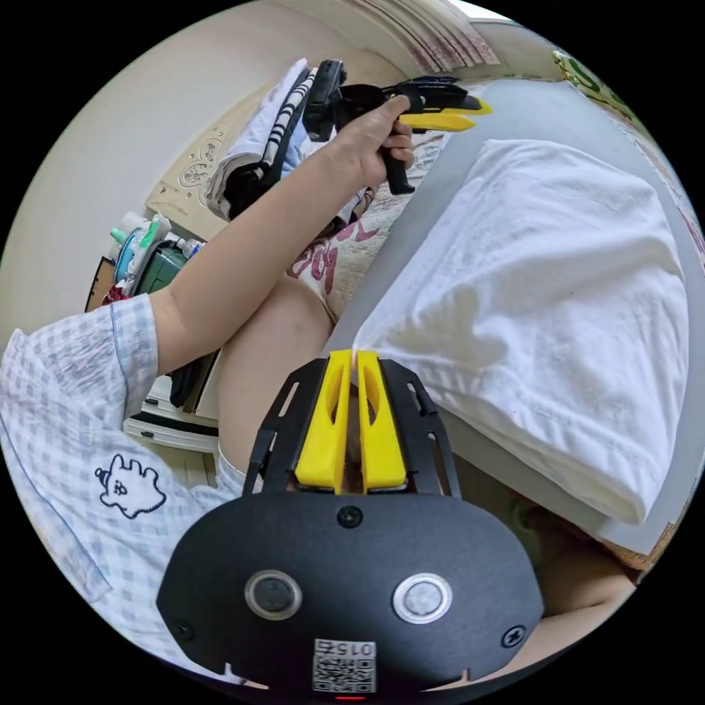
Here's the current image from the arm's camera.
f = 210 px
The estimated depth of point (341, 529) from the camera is 4.1 centimeters.
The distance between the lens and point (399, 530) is 4.1 centimeters.
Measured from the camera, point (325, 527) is 4.2 centimeters away.
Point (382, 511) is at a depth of 4.5 centimeters.
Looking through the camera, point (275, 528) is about 4.1 centimeters away.
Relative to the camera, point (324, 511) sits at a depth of 4.5 centimeters.
